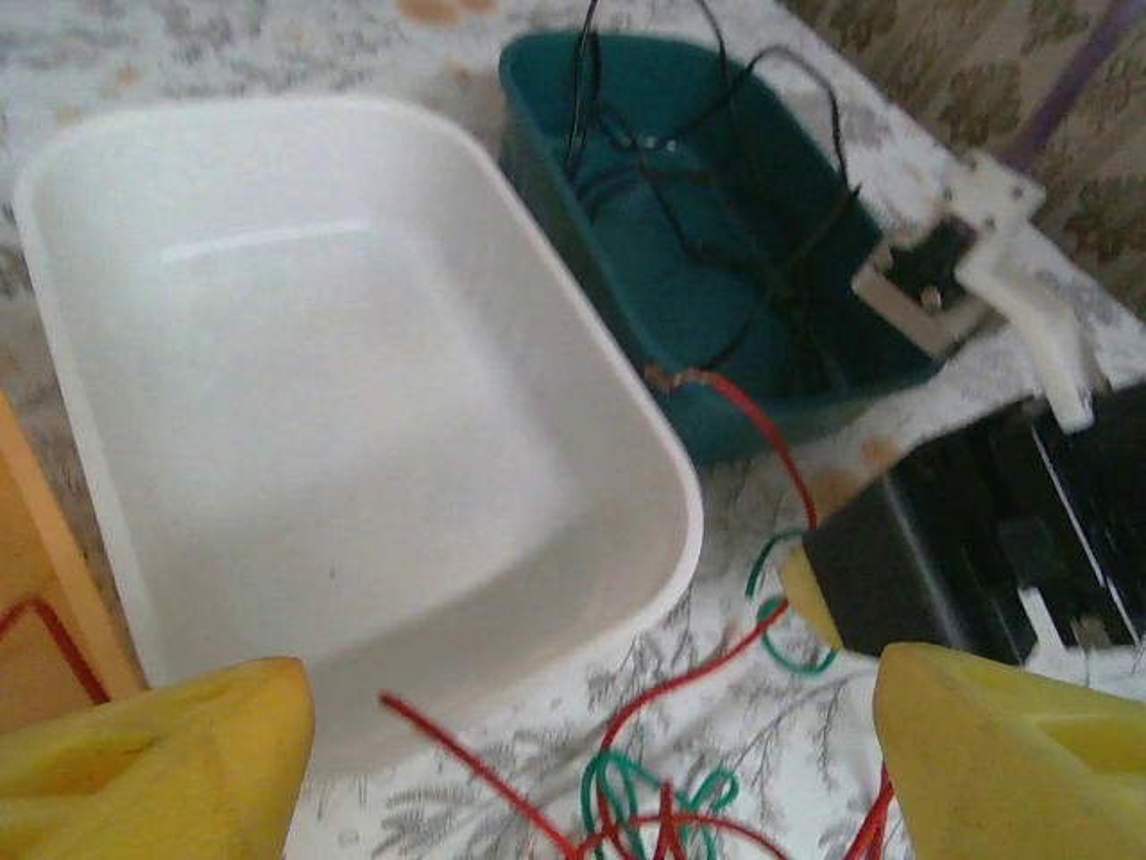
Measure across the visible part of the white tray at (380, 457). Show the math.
Real size ≈ 16.1 cm
Opposite edges: (91, 484), (607, 337)
Apparent size = √((607 - 91)² + (484 - 337)²) = 537 px
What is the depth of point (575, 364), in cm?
26.4
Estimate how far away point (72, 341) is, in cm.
19.7
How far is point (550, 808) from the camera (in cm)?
22.6
